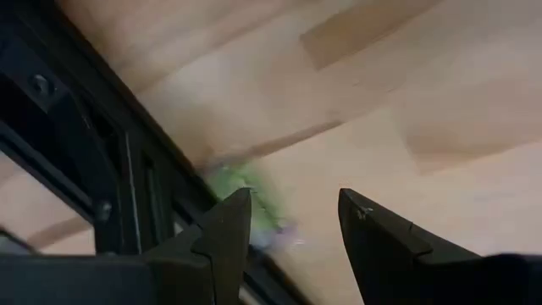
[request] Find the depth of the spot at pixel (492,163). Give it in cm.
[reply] 13.3
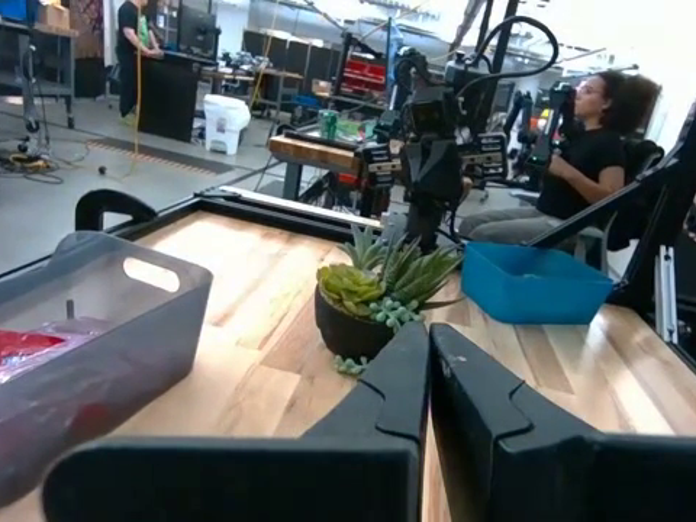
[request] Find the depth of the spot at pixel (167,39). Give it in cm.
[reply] 487.0
